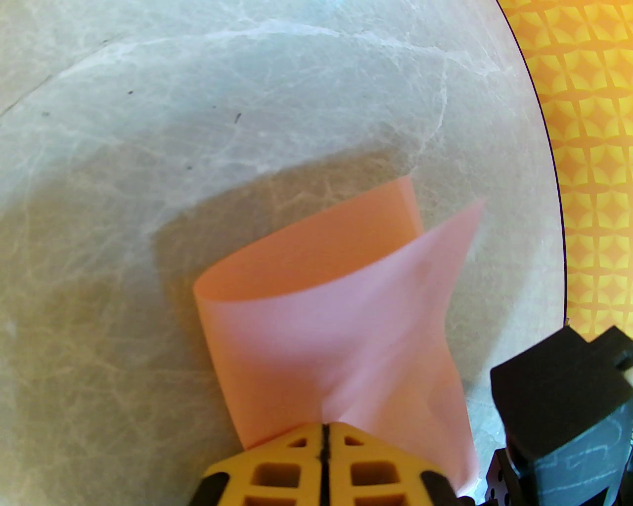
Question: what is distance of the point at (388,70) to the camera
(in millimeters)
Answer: 110 millimeters

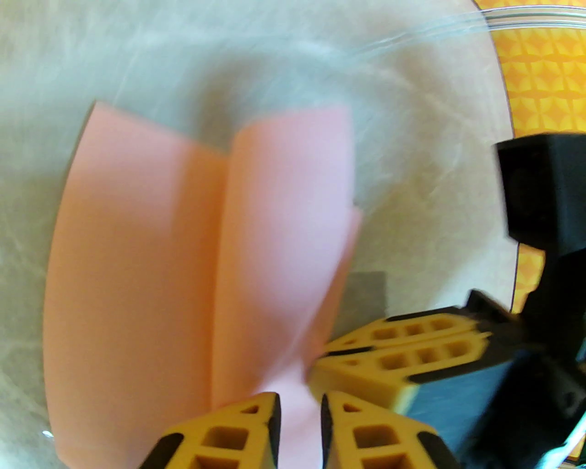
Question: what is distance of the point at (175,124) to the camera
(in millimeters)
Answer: 71 millimeters

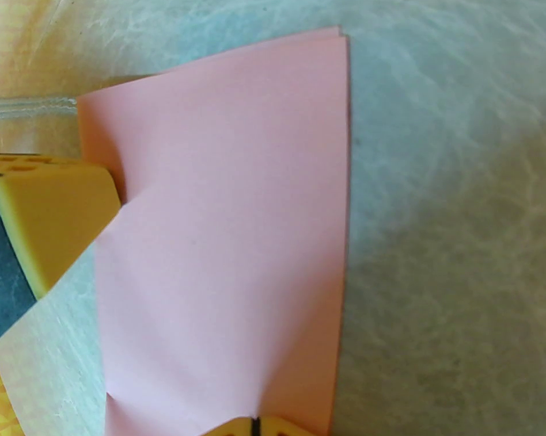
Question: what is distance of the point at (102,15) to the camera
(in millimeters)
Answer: 113 millimeters

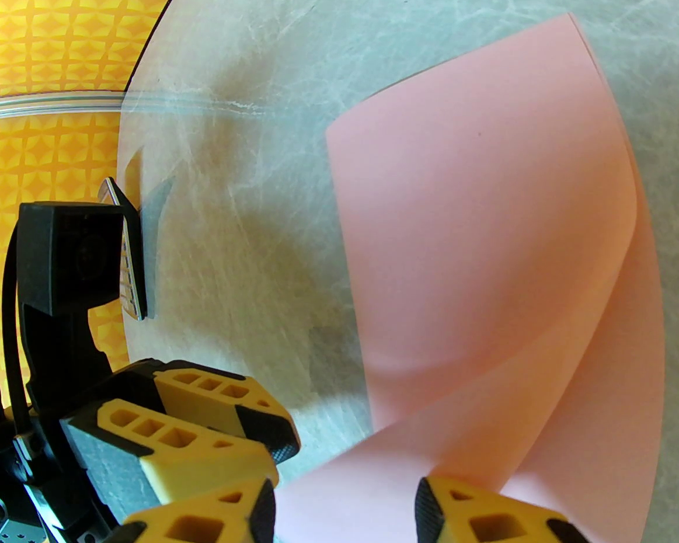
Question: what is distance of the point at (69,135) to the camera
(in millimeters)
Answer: 584 millimeters

